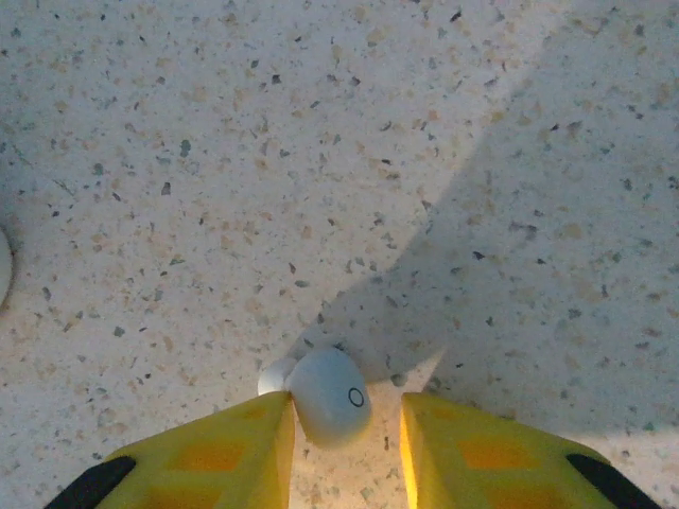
Report the depth value at the point at (449,230). [cm]
9.5 cm.
camera to the point at (468,270) longer than camera to the point at (59,32)?
No.
How far does the point at (564,365) lie from the point of view of this shot (cm)?
8.8 cm.
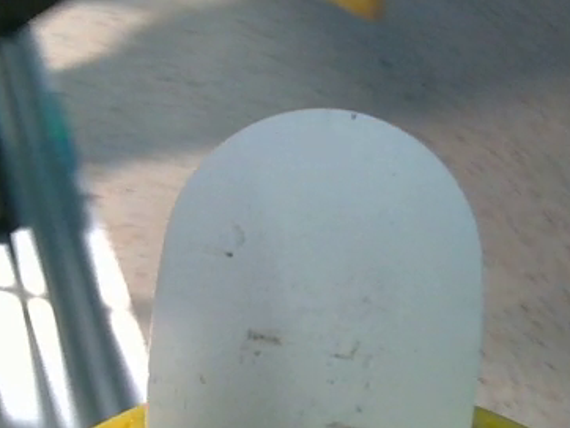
Report the depth value at the point at (66,199). [cm]
38.5 cm.
camera to the point at (222,188) longer than camera to the point at (537,51)?
No.
How far does the point at (537,400) lie from the point of view of this shot (cm)?
25.7 cm.
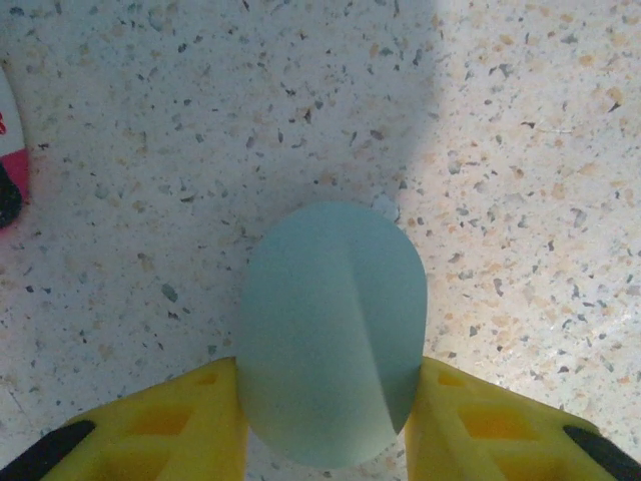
Report the depth value at the point at (287,135). [cm]
10.4 cm.
camera to the point at (303,363) longer than camera to the point at (436,154)?
No.
How far does the point at (214,304) lie from the point of view of this shot (cm)?
10.9 cm.
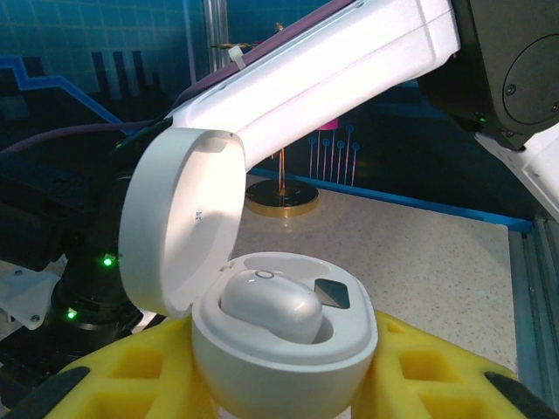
Report the depth value at the point at (204,85). [cm]
21.5 cm.
camera to the point at (338,50) longer than camera to the point at (261,237)?
No.
How far does the point at (516,346) lie from the point of view of this shot (cm)?
37.3 cm.
